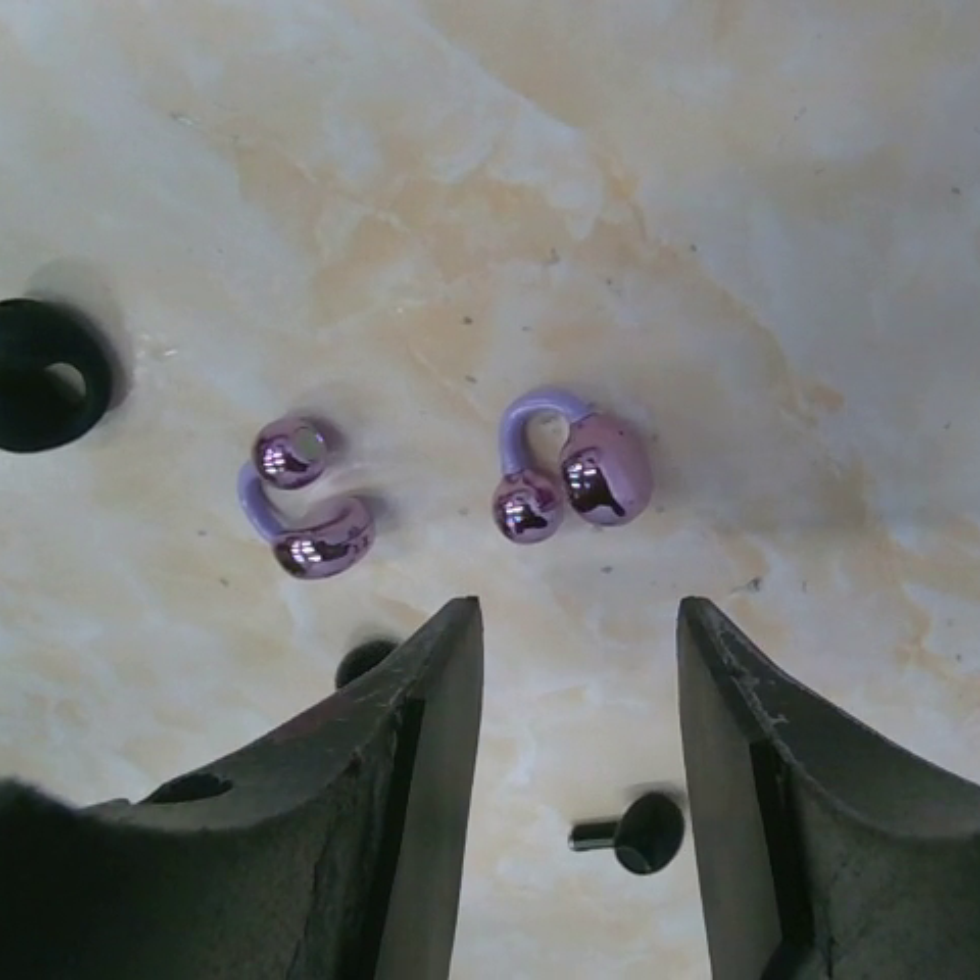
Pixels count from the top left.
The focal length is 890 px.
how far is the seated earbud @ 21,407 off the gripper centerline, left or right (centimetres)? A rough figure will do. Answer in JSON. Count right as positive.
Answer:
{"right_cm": -10}
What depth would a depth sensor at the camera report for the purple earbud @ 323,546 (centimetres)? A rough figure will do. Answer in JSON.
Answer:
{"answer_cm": 16}
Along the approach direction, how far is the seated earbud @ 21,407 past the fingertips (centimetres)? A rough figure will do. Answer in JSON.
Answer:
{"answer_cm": 3}
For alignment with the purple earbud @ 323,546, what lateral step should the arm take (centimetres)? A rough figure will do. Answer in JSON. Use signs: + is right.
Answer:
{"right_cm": -5}
